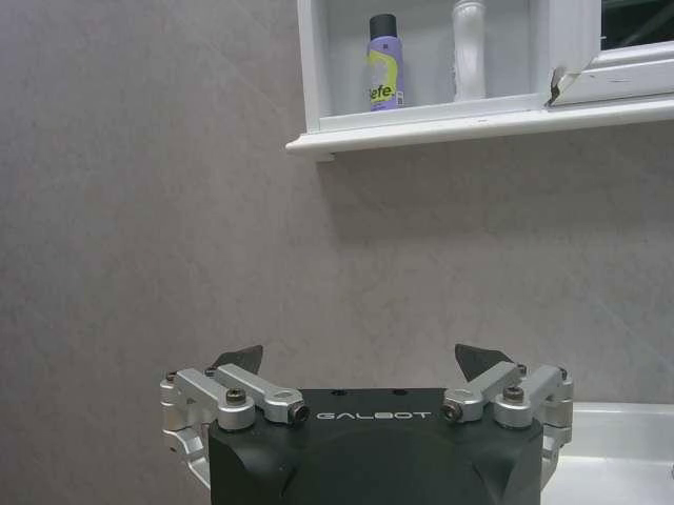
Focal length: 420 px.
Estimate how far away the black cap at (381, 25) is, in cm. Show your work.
Actual size ≈ 3.2 cm
Edges: (370, 27), (396, 24)
Apparent size = sqrt((396 - 370)^2 + (27 - 24)^2) = 26 px
Distance = focal length * actual size / apparent size = 420 * 3.2 / 26 = 51.7 cm
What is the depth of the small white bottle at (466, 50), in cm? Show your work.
Actual size ≈ 3.2 cm
Edges: (455, 50), (483, 50)
Apparent size = 483 - 455 = 28 px
Distance = focal length * actual size / apparent size = 420 * 3.2 / 28 = 48.0 cm
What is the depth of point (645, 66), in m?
0.40
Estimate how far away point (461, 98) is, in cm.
48.8
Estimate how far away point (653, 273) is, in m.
0.53
